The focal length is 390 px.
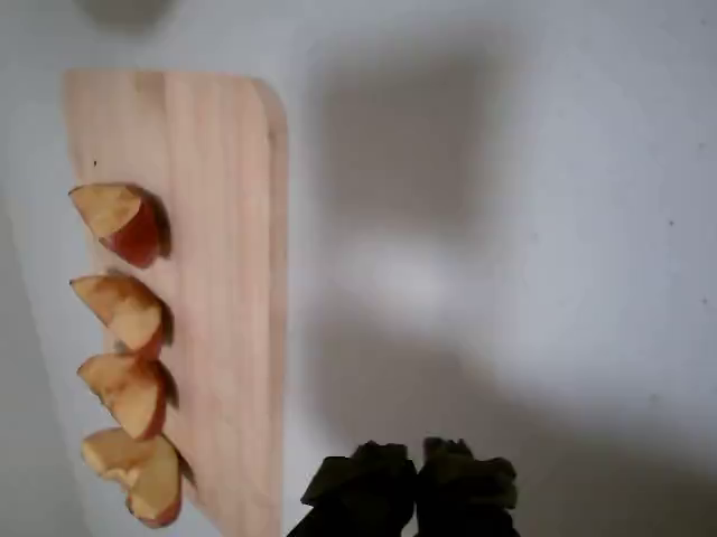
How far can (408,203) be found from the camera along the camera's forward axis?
11.6 cm

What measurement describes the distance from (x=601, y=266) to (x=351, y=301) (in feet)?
0.245

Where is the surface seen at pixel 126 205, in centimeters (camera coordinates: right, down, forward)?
(-9.4, -4.1, 18.2)

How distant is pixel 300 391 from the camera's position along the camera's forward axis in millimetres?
173

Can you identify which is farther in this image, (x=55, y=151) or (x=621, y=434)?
(x=55, y=151)

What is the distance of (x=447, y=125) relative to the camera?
104mm

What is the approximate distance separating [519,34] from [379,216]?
5.6cm

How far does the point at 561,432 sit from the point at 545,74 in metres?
0.094

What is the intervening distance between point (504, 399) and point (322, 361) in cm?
7.0

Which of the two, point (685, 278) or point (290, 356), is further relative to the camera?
point (290, 356)

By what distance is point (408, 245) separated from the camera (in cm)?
12.1

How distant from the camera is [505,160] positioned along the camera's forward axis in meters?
0.098

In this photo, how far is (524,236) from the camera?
10.1cm

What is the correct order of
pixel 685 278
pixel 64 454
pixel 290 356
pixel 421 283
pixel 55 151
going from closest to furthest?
pixel 685 278, pixel 421 283, pixel 290 356, pixel 55 151, pixel 64 454

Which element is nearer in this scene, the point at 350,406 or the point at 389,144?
the point at 389,144

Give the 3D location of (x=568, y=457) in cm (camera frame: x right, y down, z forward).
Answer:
(6.9, 4.7, 11.2)

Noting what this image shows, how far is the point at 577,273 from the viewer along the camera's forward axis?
96mm

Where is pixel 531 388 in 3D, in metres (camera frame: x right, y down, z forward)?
(0.059, 0.027, 0.112)

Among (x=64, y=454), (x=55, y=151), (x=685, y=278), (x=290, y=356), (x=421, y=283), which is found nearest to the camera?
(x=685, y=278)

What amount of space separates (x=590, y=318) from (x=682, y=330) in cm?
1.8

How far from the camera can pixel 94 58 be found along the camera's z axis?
7.53 inches

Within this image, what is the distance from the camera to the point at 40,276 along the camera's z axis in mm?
340

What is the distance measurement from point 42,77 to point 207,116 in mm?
158
